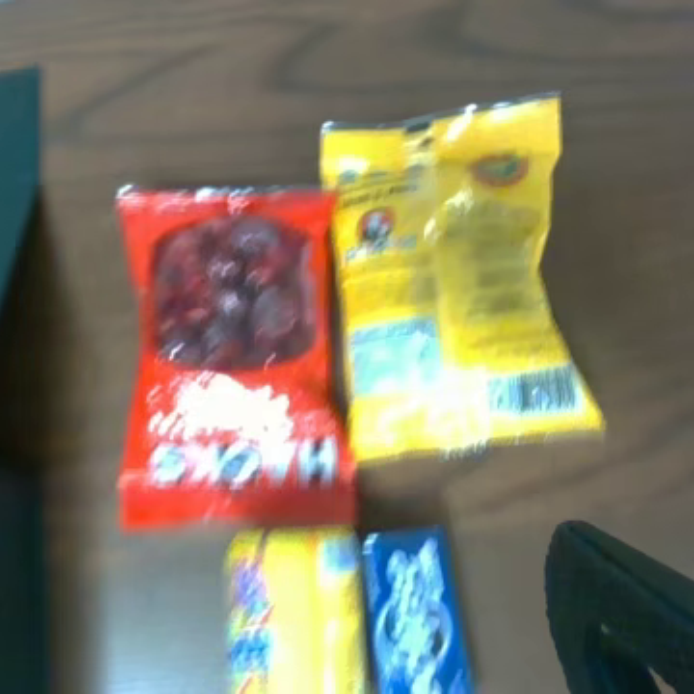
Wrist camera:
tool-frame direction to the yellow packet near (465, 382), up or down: down
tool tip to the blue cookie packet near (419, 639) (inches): 8.0
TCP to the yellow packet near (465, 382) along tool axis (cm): 17.0
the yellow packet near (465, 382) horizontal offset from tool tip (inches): right by 3.5
